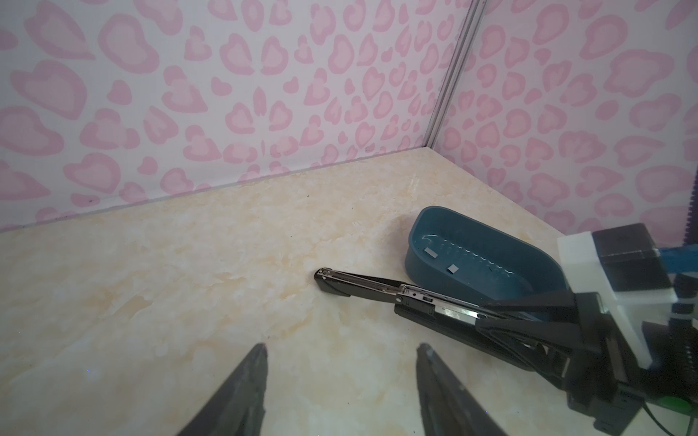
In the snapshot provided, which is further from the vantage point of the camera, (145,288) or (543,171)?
(543,171)

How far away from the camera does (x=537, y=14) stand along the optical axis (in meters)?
0.584

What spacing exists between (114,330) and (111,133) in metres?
0.310

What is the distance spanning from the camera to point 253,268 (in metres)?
0.402

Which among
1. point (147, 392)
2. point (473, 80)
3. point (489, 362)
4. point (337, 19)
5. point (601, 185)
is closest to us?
point (147, 392)

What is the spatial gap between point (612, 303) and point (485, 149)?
0.698 m

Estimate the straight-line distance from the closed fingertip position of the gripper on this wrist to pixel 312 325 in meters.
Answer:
0.271

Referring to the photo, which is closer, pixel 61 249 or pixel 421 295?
pixel 421 295

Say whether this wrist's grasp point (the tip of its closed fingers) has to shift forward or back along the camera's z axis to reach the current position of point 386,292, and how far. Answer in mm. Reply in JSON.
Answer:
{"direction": "forward", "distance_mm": 215}

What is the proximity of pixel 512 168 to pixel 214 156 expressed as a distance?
79.4 centimetres

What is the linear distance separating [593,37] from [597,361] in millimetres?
665

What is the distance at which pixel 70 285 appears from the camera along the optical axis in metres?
0.342

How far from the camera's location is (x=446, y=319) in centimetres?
27.1

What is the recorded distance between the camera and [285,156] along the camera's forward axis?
2.053 ft

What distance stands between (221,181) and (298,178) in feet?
0.585

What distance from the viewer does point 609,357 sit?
0.179m

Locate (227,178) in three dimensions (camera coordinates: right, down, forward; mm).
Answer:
(-265, -85, 575)

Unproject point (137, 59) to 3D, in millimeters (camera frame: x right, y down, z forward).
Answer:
(-322, -236, 389)

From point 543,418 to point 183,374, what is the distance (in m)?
0.440

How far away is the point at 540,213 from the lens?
0.677 metres

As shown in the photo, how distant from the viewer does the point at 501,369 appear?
33.7cm

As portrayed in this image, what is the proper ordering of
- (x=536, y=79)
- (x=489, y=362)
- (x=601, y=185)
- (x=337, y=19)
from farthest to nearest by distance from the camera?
1. (x=536, y=79)
2. (x=601, y=185)
3. (x=337, y=19)
4. (x=489, y=362)

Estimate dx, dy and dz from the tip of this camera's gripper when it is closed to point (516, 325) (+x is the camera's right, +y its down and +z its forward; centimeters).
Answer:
(16.4, 4.2, 13.0)

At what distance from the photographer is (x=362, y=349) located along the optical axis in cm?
33.1

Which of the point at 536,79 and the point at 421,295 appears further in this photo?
the point at 536,79

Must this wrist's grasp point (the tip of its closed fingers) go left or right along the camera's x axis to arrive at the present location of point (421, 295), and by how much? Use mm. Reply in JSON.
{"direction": "right", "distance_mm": 97}

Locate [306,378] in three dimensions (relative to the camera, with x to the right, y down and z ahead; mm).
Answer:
(-41, 184, 299)
